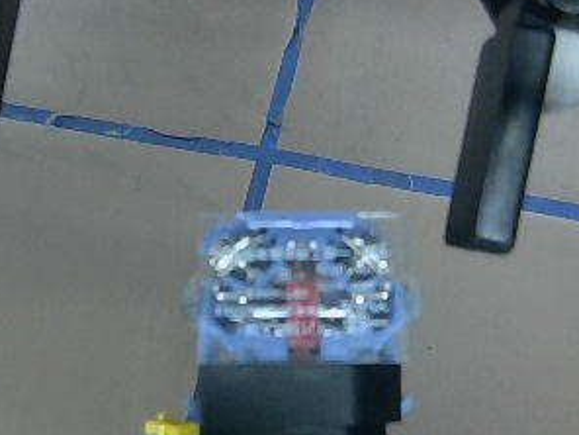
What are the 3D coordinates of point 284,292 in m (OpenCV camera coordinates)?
(-0.001, 0.012, 0.140)

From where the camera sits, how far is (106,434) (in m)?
0.463

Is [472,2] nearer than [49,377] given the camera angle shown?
No

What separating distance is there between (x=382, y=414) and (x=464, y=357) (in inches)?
13.49

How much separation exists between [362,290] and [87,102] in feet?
1.435

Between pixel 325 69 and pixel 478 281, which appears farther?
pixel 325 69

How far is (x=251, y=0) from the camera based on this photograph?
0.577 meters

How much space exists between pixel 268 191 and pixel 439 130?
105mm

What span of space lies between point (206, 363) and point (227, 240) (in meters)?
0.020

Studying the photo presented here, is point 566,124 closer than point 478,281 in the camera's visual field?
No

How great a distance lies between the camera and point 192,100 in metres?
0.547

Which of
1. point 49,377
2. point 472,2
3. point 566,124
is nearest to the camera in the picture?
point 49,377

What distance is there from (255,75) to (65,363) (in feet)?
0.676

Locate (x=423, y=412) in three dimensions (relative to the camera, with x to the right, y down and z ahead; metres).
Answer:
(0.068, 0.099, 0.466)

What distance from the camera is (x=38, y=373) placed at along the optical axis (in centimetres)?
47.7

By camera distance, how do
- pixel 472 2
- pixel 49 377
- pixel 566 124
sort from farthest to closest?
pixel 472 2, pixel 566 124, pixel 49 377

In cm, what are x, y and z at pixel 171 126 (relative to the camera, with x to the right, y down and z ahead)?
(-7.1, -5.4, 53.9)

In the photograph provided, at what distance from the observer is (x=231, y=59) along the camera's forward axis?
0.559 meters

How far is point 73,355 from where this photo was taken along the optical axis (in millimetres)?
481

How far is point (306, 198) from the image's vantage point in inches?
20.37

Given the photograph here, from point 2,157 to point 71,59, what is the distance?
0.078m

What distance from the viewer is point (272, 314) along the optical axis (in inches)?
5.50

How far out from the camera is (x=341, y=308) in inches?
5.48
